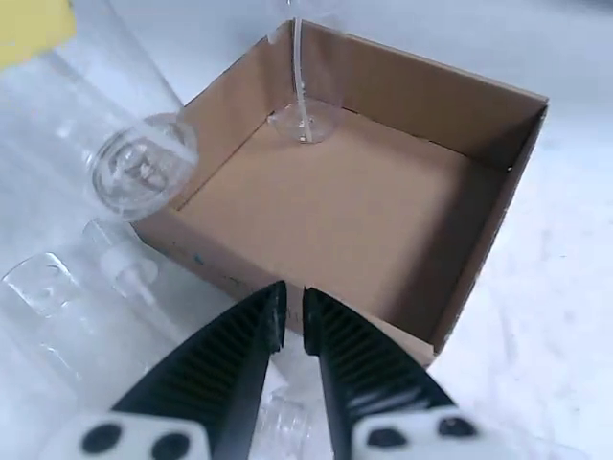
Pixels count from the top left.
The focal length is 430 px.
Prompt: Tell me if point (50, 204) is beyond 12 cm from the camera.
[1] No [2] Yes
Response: 2

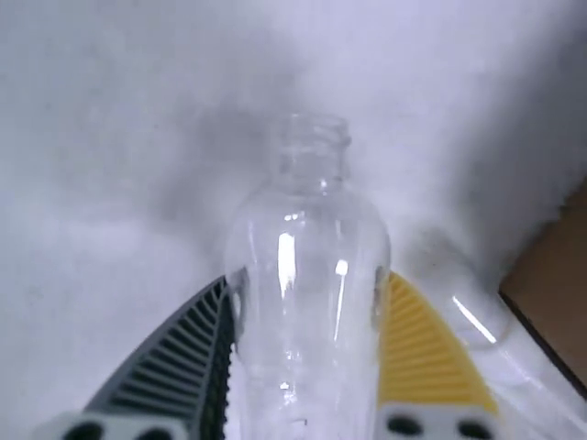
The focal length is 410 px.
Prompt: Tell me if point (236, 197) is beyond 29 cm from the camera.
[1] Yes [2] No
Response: 2

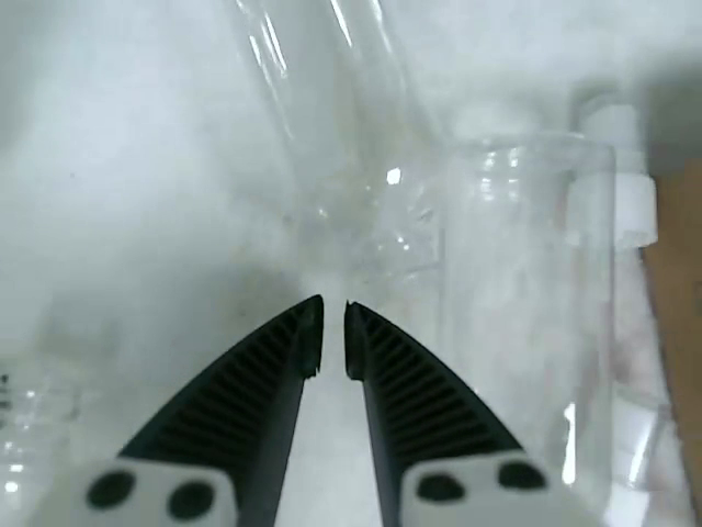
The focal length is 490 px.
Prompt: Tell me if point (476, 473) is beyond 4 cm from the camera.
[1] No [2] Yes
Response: 2

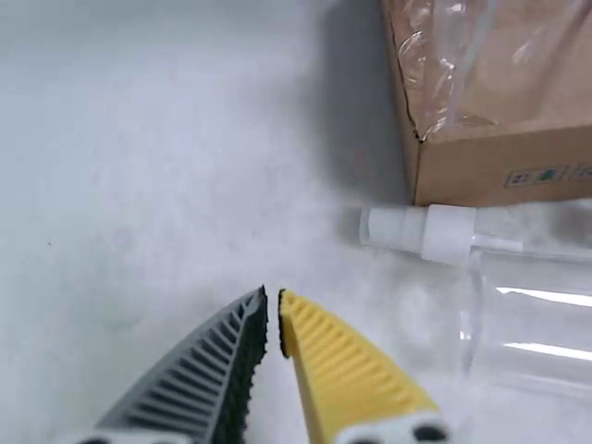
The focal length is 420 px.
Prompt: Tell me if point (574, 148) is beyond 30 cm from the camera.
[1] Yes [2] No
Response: 2

